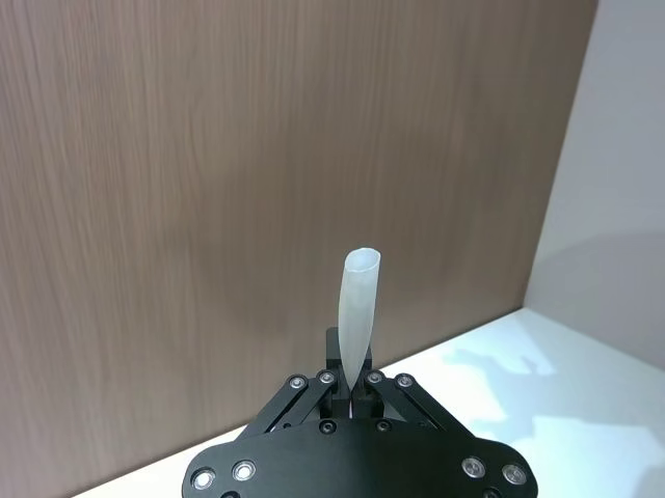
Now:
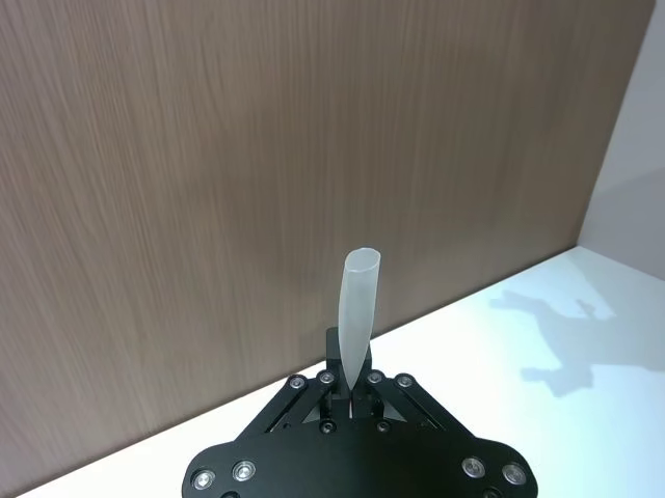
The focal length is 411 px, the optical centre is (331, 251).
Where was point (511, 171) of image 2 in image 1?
[459, 237]
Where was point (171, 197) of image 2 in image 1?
[150, 244]
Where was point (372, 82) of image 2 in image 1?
[335, 154]
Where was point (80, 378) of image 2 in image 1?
[39, 417]
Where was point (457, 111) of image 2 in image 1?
[410, 182]
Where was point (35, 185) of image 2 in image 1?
[27, 226]
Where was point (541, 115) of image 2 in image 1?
[484, 189]
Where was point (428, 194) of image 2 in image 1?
[385, 253]
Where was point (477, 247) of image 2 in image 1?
[430, 305]
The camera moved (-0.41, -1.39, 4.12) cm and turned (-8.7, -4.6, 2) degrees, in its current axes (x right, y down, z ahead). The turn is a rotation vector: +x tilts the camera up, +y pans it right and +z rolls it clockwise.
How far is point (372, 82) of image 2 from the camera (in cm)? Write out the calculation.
In image 1: (335, 154)
Lens distortion: small
With the camera's turn undone = (335, 154) rotated by (8.7, 4.6, -2) degrees = (364, 84)
Parallax in x = 364 − 372 = -8 px, too small to triangulate
Estimated depth ≈ 39.4 cm
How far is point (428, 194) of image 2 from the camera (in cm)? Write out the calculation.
In image 1: (385, 253)
Lens distortion: small
With the camera's turn undone = (385, 253) rotated by (8.7, 4.6, -2) degrees = (419, 187)
Parallax in x = 419 − 428 = -9 px, too small to triangulate
Estimated depth ≈ 50.5 cm
